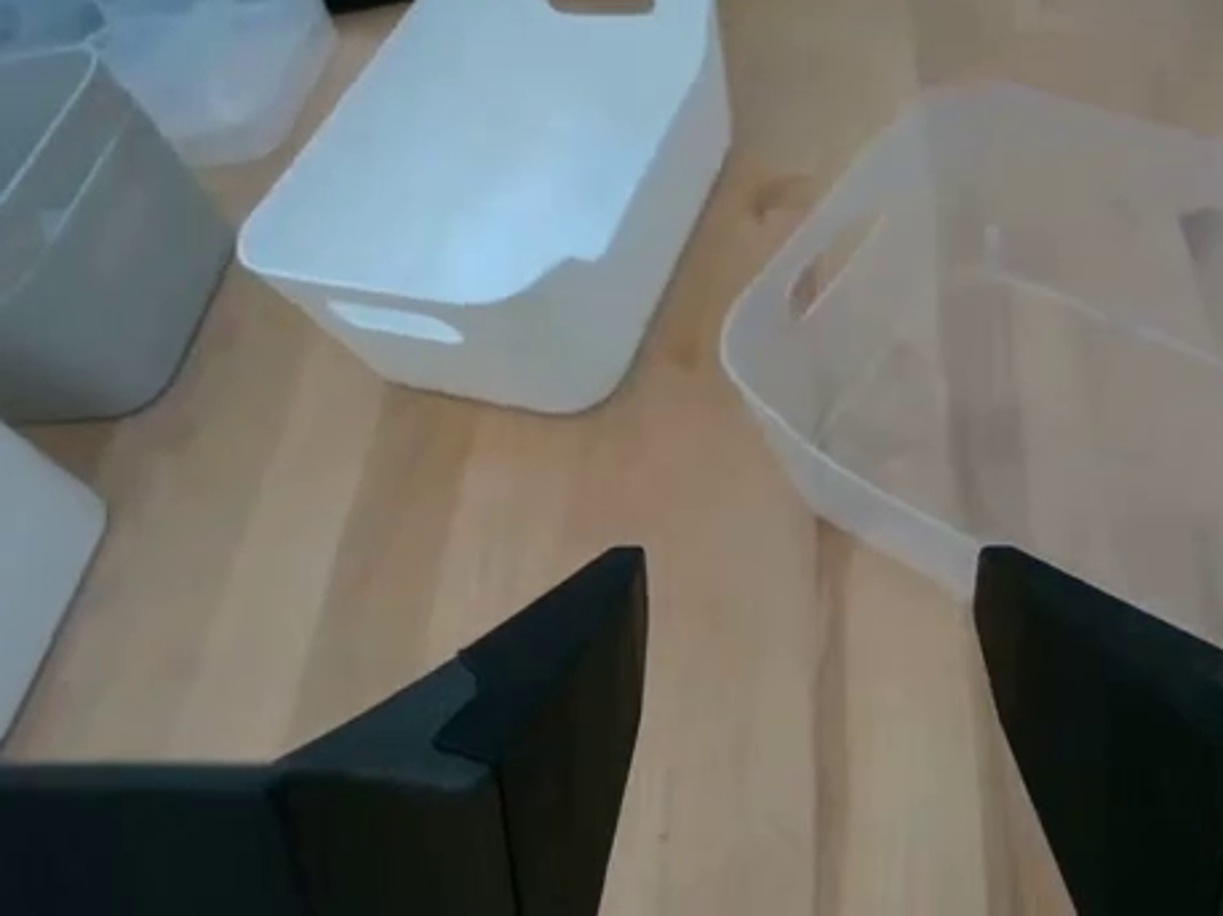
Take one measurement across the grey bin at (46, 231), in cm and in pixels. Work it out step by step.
Real size: about 16.5 cm
Edge pixels: (49, 54), (49, 420)
Apparent size = 420 - 54 = 366 px
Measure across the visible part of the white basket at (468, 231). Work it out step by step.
Real size: about 16.0 cm
Edge pixels: (386, 45), (674, 266)
Apparent size = sqrt((674 - 386)^2 + (266 - 45)^2) = 363 px
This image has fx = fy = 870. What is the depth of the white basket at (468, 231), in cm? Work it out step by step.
Depth = focal length * real size / apparent size = 870 * 16.0 / 363 = 38.3 cm
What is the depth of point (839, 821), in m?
0.253
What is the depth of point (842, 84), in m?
0.418
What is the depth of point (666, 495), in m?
0.322
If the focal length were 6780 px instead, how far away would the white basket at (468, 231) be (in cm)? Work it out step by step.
Depth = focal length * real size / apparent size = 6780 * 16.0 / 363 = 298.8 cm
